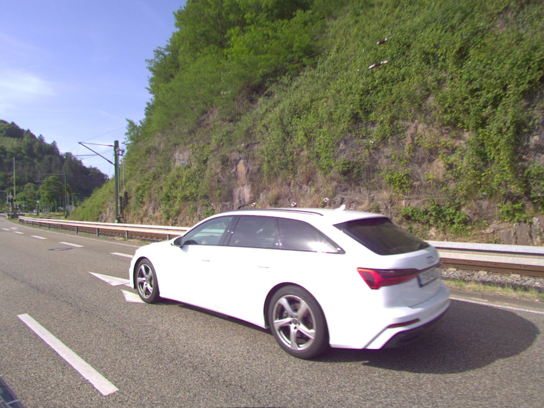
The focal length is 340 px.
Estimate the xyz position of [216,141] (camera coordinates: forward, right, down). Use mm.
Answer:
(22666, -3786, -4116)

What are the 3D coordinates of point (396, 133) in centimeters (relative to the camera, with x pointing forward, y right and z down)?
(1459, 525, -287)

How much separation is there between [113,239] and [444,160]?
14.7 m

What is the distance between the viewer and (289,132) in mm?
18825

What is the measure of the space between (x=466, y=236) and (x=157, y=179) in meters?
27.2

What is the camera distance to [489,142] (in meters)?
12.2

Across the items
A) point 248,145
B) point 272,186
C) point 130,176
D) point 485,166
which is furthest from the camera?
point 130,176

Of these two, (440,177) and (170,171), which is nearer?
(440,177)

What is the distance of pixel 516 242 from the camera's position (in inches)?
96.2

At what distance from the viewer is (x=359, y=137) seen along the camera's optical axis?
15007 mm

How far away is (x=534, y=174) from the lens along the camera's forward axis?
453 inches

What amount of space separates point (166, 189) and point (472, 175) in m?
19.8

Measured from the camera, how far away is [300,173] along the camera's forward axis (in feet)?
58.1

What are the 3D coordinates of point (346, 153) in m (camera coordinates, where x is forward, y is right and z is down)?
(15.58, 3.38, -2.24)

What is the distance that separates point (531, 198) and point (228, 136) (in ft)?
51.3

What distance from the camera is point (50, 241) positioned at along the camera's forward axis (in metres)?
14.5

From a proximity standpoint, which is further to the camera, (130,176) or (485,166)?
(130,176)

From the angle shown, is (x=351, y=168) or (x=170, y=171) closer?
(x=351, y=168)

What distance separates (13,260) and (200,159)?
1529 cm

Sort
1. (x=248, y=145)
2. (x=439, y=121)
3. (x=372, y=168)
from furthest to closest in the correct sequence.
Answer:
(x=248, y=145) > (x=372, y=168) > (x=439, y=121)

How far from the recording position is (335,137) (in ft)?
53.8

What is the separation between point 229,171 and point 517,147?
46.0 feet

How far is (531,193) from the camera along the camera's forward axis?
38.7 ft
